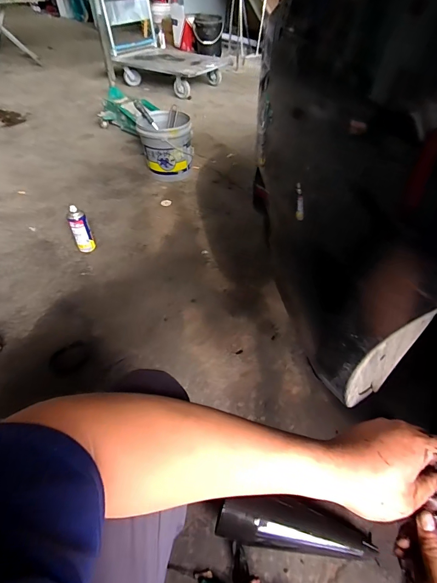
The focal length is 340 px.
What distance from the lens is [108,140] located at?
2.050 m

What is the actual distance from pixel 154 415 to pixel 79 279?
39.72 inches

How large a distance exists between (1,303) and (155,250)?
51.8 cm

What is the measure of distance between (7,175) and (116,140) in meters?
0.624

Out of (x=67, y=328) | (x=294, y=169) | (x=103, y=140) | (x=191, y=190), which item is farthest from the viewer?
(x=103, y=140)

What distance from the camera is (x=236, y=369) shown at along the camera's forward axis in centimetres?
95.5

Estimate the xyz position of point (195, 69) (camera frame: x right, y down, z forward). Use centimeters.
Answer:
(-15.1, -157.1, 236.5)

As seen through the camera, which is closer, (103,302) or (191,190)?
(103,302)

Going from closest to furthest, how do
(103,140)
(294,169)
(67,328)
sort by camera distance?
(294,169), (67,328), (103,140)

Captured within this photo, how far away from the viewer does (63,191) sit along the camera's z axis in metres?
1.586

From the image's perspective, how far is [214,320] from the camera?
1.081m

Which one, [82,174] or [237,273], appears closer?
[237,273]

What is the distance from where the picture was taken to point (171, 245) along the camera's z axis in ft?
4.385

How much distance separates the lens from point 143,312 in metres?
1.113

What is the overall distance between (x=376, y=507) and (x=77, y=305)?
3.367 feet

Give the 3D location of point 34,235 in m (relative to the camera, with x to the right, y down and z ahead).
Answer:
(-0.715, -0.228, 1.417)

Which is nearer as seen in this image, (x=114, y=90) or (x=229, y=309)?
(x=229, y=309)

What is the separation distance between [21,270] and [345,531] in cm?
126.6

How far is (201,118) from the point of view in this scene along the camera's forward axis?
7.479 feet

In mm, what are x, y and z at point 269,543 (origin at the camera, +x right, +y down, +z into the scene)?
(113, 531, 735)

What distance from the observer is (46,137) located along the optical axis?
2.007 meters

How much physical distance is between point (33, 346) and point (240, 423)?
89.1cm

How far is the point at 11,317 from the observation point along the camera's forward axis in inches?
44.73
